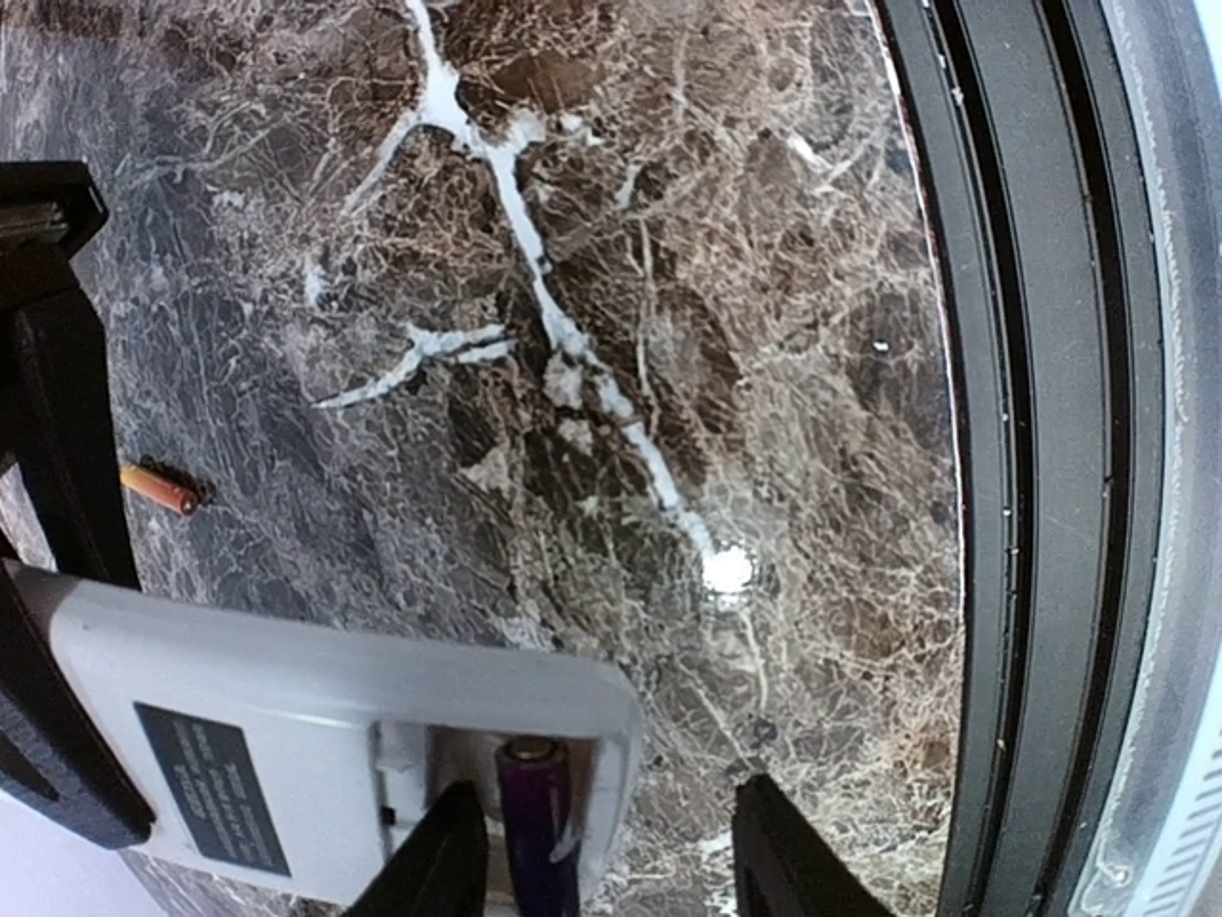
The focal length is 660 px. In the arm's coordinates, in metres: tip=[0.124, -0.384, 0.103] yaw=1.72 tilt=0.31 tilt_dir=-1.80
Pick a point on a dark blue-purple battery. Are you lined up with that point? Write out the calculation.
Dark blue-purple battery: pixel (535, 814)
Spot straight below the gripper: (610, 808)
Error right in the picture ≈ -0.006 m
Error up in the picture ≈ 0.011 m
Picture right, in the arm's axes = (cos(yaw), sin(yaw)) = (cos(1.72), sin(1.72)) = (-0.149, 0.989)
Picture up, in the arm's axes = (-sin(yaw), cos(yaw)) = (-0.989, -0.149)
Move = error right · picture right + error up · picture up = -0.006 · (-0.149, 0.989) + 0.011 · (-0.989, -0.149) = (-0.010, -0.008) m
Goal = tip + move = (0.124, -0.384) + (-0.010, -0.008) = (0.114, -0.392) m
Distance to move = √((-0.010)² + (-0.008)²) = 0.013 m
Lined up (within 0.02 m)? 0.013 < 0.02, so yes
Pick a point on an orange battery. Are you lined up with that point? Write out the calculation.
Orange battery: pixel (161, 491)
Spot straight below the gripper: (610, 808)
Error right in the picture ≈ -0.208 m
Error up in the picture ≈ 0.005 m
Picture right, in the arm's axes = (cos(yaw), sin(yaw)) = (cos(1.72), sin(1.72)) = (-0.149, 0.989)
Picture up, in the arm's axes = (-sin(yaw), cos(yaw)) = (-0.989, -0.149)
Move = error right · picture right + error up · picture up = -0.208 · (-0.149, 0.989) + 0.005 · (-0.989, -0.149) = (0.026, -0.206) m
Goal = tip + move = (0.124, -0.384) + (0.026, -0.206) = (0.150, -0.590) m
Distance to move = √(0.026² + (-0.206)²) = 0.208 m
Lined up (within 0.02 m)? 0.208 ≥ 0.02, so no
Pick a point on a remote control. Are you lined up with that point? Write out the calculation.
Remote control: pixel (289, 696)
Spot straight below the gripper: (610, 808)
Error right in the picture ≈ -0.032 m
Error up in the picture ≈ 0.033 m
Picture right, in the arm's axes = (cos(yaw), sin(yaw)) = (cos(1.72), sin(1.72)) = (-0.149, 0.989)
Picture up, in the arm's axes = (-sin(yaw), cos(yaw)) = (-0.989, -0.149)
Move = error right · picture right + error up · picture up = -0.032 · (-0.149, 0.989) + 0.033 · (-0.989, -0.149) = (-0.028, -0.037) m
Goal = tip + move = (0.124, -0.384) + (-0.028, -0.037) = (0.096, -0.421) m
Distance to move = √((-0.028)² + (-0.037)²) = 0.046 m
Lined up (within 0.02 m)? 0.046 ≥ 0.02, so no
